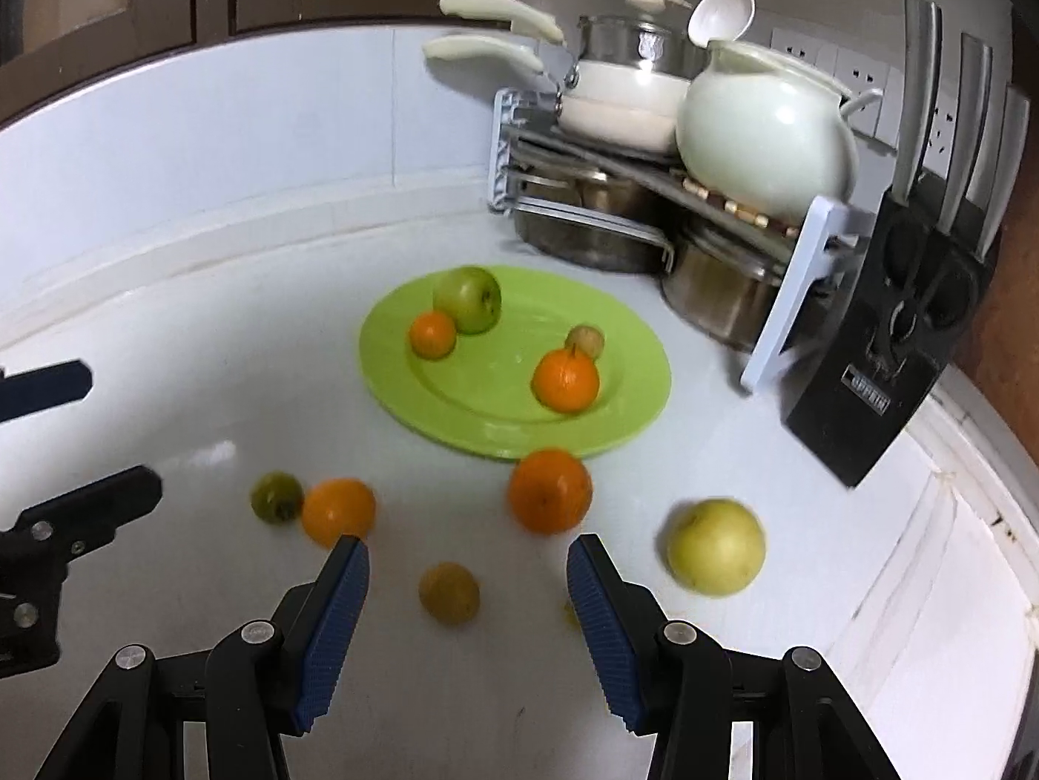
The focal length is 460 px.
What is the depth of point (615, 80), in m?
0.329
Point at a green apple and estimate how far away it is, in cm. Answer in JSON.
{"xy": [467, 293], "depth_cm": 31.4}
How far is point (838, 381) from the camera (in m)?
0.248
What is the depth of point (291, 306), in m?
0.373
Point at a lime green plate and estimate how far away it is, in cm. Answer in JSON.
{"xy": [471, 401], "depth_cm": 29.1}
